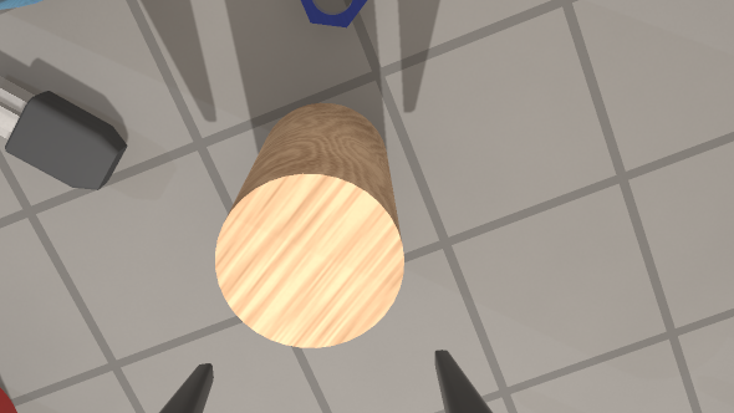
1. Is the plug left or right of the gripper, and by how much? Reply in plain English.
About 7.3 centimetres to the left.
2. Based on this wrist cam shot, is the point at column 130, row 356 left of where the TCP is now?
Yes
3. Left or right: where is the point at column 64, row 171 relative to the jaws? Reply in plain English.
Easy: left.
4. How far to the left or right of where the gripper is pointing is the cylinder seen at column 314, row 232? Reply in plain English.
Just about 0.1 centimetres to the left.
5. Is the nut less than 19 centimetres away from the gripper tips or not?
Yes
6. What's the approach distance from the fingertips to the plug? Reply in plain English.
Approx. 4.1 centimetres.
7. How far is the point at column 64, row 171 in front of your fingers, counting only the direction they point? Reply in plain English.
I'd say 4.1 centimetres.
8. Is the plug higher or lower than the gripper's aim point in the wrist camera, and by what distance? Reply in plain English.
Nudge it 4.2 centimetres up.
